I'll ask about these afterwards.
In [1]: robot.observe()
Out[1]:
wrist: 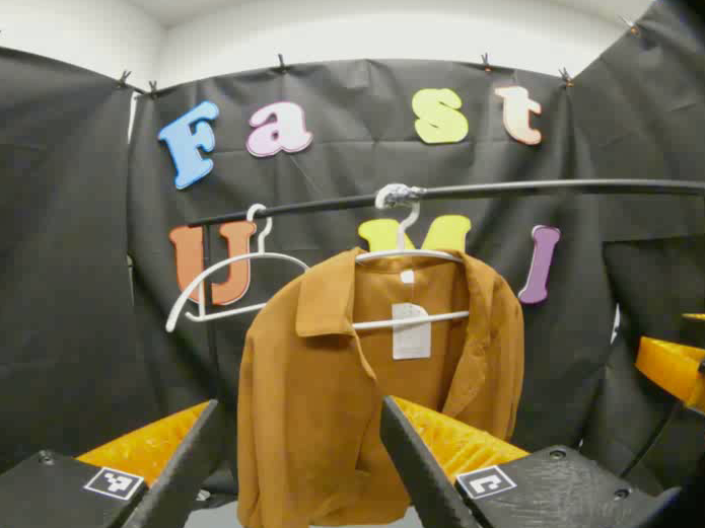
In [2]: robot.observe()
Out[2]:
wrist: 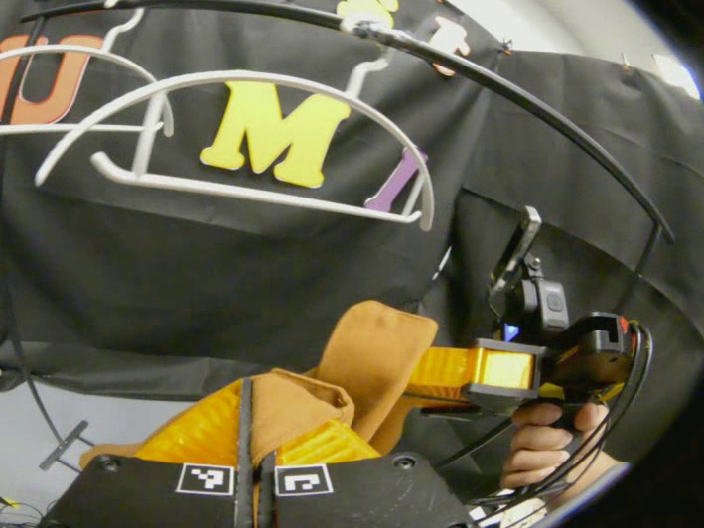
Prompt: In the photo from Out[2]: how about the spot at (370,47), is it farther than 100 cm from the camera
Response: No.

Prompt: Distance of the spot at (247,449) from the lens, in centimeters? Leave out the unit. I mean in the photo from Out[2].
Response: 7.9

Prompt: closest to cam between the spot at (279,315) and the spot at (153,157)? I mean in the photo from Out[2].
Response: spot at (153,157)

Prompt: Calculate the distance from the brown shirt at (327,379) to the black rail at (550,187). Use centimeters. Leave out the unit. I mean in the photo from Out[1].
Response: 34.1

